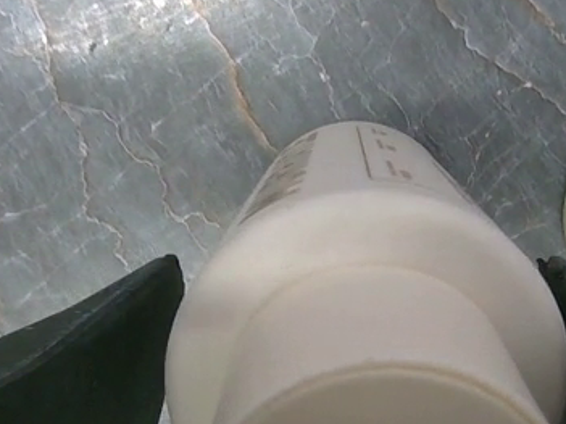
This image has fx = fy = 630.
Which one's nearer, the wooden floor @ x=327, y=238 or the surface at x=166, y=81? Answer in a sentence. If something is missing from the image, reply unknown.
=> unknown
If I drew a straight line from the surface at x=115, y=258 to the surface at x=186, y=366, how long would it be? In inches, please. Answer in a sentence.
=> I get 5.3 inches.
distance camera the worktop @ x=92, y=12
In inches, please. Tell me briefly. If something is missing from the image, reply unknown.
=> 8.4 inches, roughly.
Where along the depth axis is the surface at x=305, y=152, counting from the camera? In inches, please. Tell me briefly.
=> 6.5 inches.
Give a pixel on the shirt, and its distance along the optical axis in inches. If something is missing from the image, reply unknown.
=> unknown
